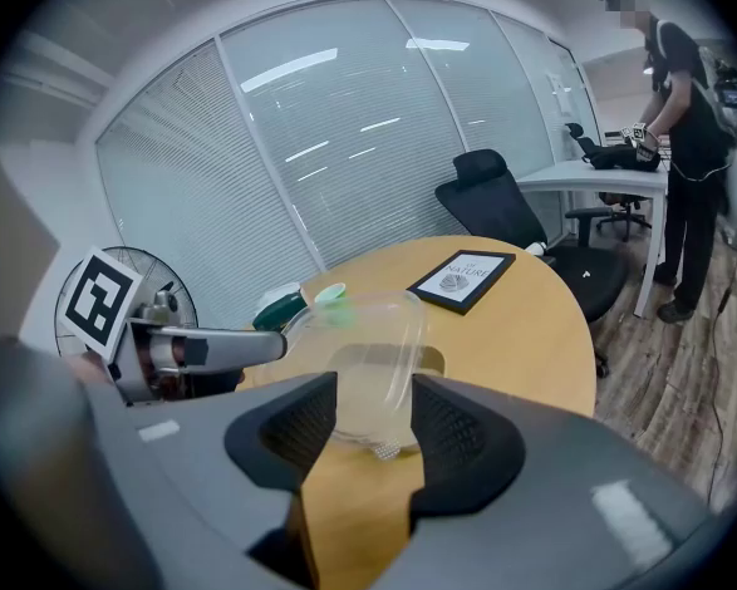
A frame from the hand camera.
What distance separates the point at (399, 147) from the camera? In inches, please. Roughly 32.4 inches.
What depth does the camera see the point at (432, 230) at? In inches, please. Depth: 39.9 inches.
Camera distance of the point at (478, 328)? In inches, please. About 9.8 inches from the camera.
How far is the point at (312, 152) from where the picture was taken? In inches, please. 30.2 inches or so.
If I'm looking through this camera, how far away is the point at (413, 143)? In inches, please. Close to 32.5 inches.
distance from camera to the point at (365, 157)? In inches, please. It's 32.3 inches away.
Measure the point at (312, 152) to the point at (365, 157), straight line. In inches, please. It's about 10.6 inches.
